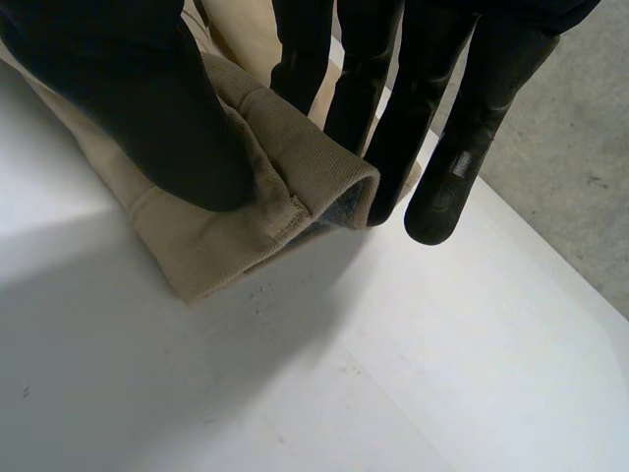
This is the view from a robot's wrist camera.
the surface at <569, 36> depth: 21 in
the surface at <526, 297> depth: 18 in
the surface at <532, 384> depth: 14 in
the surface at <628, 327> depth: 23 in
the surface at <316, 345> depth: 10 in
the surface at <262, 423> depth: 8 in
